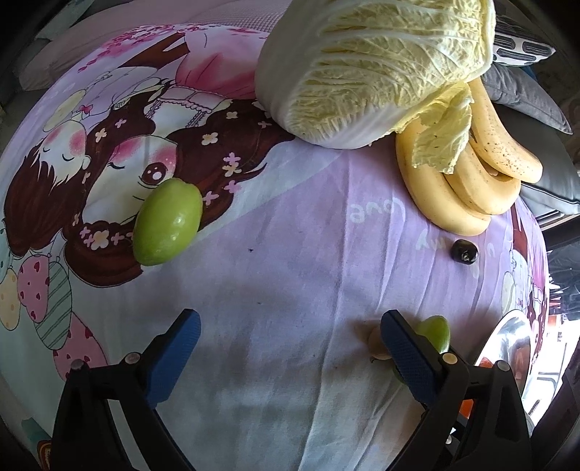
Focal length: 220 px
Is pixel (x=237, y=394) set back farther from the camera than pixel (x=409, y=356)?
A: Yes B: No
A: Yes
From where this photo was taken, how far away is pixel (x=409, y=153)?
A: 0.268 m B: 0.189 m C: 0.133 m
C: 0.133 m
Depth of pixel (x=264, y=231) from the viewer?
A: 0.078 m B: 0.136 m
B: 0.136 m
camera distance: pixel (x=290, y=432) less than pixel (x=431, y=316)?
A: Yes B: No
A: Yes
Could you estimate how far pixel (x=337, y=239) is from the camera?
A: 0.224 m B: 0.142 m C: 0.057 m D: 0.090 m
B: 0.142 m
